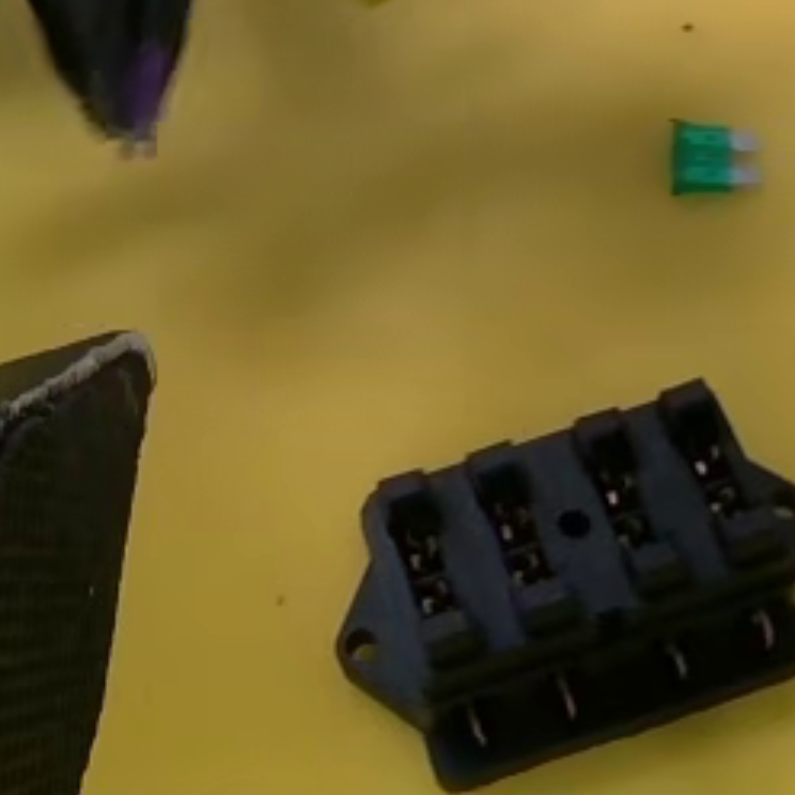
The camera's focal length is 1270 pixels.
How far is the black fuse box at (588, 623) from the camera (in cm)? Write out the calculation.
Actual span: about 4.8 cm
Endpoints: (527, 442), (626, 733)
Apparent span = sqrt((626 - 527)^2 + (733 - 442)^2) = 307 px
Distance from the camera = focal length * actual span / apparent span = 1270 * 4.8 / 307 = 19.9 cm
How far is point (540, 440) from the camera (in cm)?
21.1
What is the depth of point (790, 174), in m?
0.26
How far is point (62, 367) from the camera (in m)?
0.09
